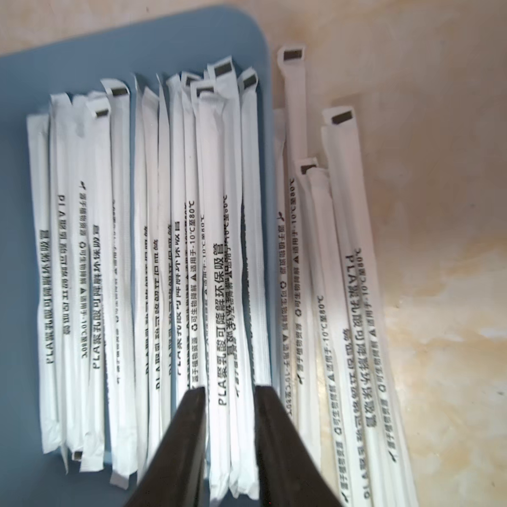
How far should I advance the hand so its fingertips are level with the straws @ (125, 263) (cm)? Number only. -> 9.9
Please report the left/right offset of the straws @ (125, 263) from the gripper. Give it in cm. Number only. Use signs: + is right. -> -6.4
